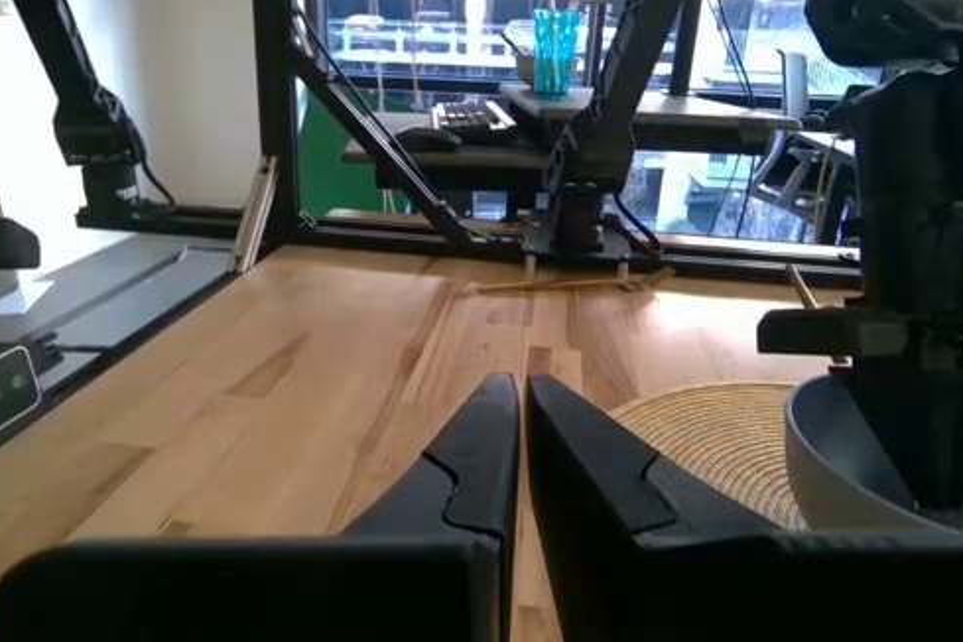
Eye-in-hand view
lateral move to align with the round woven placemat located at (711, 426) = right: 158 mm
Image-frame vertical shift to point the gripper at the round woven placemat = down
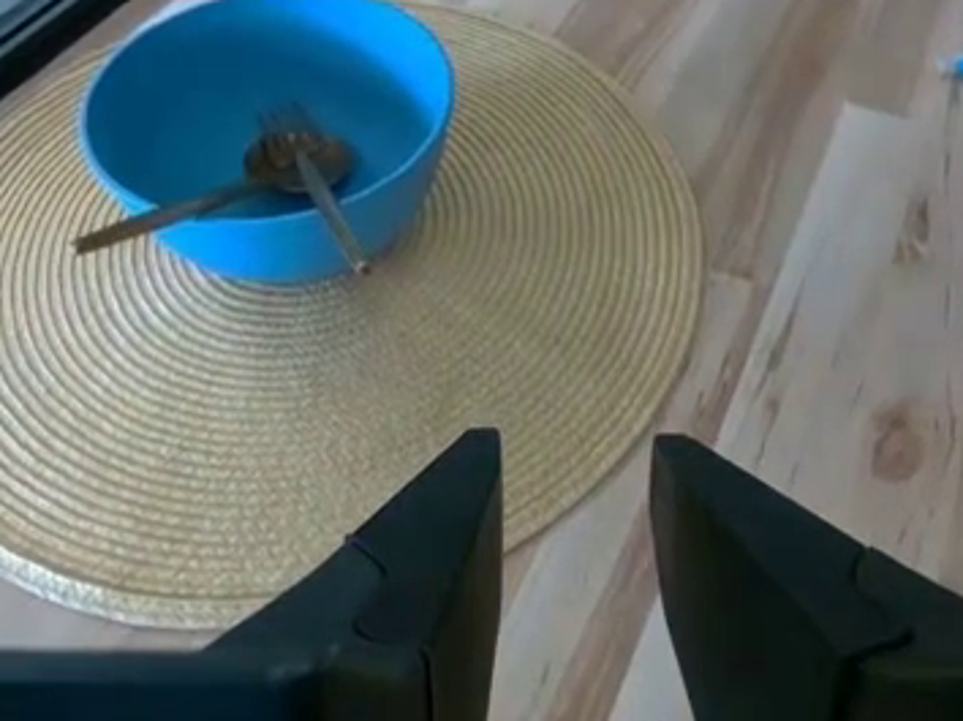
lateral move to align with the bowl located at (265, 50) = left: 130 mm
Image-frame vertical shift to point the gripper at the bowl = up
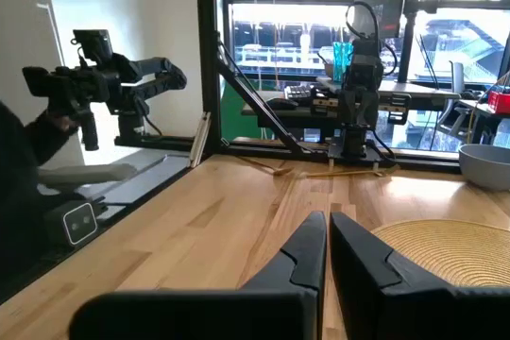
lateral move to align with the round woven placemat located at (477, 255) = right: 227 mm
Image-frame vertical shift to point the gripper at the round woven placemat = down
